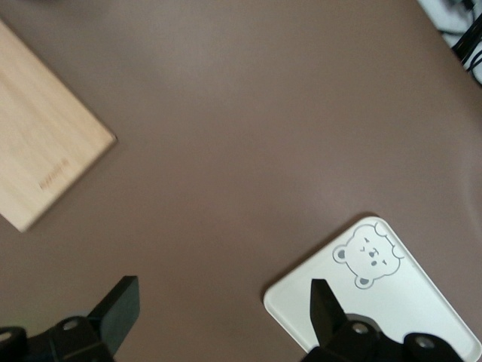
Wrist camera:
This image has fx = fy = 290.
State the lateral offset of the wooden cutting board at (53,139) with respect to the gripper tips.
Something like 0.298 m left.
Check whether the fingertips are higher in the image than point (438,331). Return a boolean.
True.
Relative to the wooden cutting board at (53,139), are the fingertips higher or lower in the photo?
In the photo, the fingertips appear lower than the wooden cutting board at (53,139).
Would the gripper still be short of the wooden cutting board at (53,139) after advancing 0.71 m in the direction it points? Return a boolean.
false
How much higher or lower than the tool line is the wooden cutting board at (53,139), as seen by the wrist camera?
Estimate: 0.108 m up.
